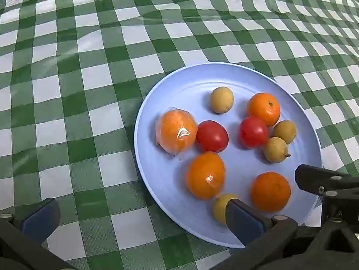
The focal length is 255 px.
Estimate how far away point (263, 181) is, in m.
0.20
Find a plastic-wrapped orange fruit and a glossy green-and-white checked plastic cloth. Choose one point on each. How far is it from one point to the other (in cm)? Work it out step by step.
Plastic-wrapped orange fruit: pixel (176, 131), depth ≈ 21.7 cm
Glossy green-and-white checked plastic cloth: pixel (82, 54), depth ≈ 29.3 cm
Offset in the image plane ≈ 14.1 cm
Depth offset = 29.3 − 21.7 = 7.6 cm
Straight-line distance = √(offset in the image plane² + depth offset²) = √(14.1² + 7.6²) = 16.0 cm
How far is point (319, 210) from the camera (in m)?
0.21
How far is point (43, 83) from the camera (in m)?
0.27
